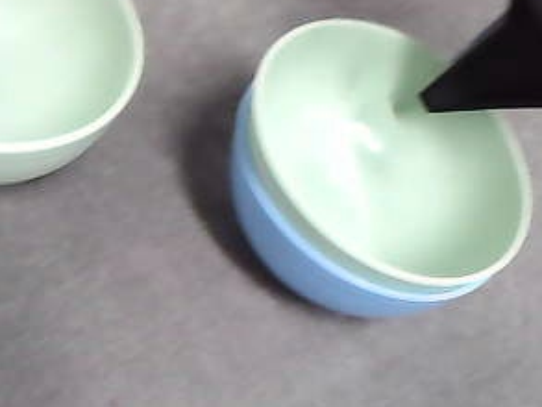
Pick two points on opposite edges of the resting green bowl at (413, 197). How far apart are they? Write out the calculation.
True size ≈ 13.8 cm
Edges: (271, 48), (497, 269)
Size in pixels = √((497 - 271)² + (269 - 48)²) = 316 px
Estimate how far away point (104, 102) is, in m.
0.348
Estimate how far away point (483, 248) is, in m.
0.382
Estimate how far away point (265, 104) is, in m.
0.374
